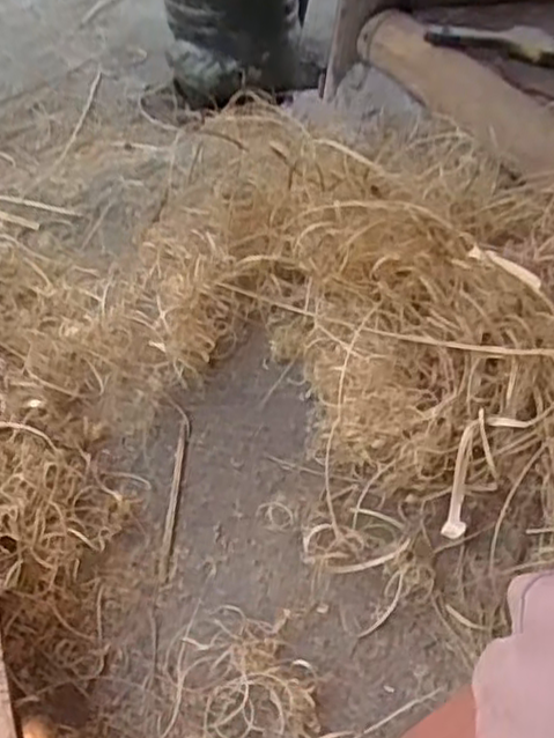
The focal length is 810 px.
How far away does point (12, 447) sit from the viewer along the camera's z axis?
0.696 metres

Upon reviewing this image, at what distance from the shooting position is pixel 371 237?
863 millimetres

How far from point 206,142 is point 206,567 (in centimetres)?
57.9

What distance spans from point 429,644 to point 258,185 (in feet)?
1.943

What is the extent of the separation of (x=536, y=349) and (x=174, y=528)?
1.191 feet

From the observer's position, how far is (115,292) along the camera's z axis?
95.6cm

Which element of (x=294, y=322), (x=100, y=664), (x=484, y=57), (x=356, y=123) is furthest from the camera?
(x=356, y=123)

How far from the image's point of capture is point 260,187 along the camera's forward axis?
1.018 m

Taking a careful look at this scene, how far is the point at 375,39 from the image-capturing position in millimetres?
1181

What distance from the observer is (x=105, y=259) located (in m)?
1.021

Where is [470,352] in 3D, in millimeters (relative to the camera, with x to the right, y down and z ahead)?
(185, -13, 795)

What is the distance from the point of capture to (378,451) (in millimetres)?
778

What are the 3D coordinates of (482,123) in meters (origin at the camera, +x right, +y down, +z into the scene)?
(0.224, -0.262, 0.938)

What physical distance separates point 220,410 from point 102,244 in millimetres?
314

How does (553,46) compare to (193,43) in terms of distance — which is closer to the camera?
(553,46)

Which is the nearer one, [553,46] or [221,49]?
[553,46]

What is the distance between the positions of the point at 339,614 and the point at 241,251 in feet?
1.587

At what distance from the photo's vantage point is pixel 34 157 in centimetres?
126.6

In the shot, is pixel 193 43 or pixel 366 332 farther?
pixel 193 43

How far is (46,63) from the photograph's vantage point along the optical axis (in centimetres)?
154.6

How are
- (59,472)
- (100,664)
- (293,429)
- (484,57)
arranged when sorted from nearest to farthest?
(100,664), (59,472), (293,429), (484,57)

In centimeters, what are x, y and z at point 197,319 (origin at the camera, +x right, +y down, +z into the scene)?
(-8.9, -5.1, 91.8)

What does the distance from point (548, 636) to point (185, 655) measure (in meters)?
0.482
